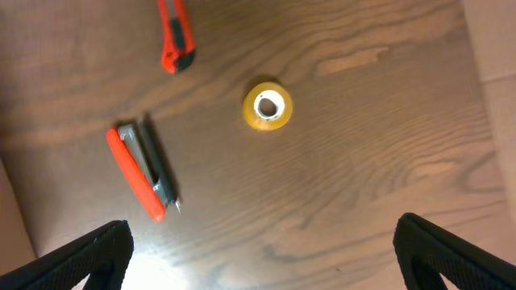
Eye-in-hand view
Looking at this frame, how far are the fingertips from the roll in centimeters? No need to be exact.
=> 24 centimeters
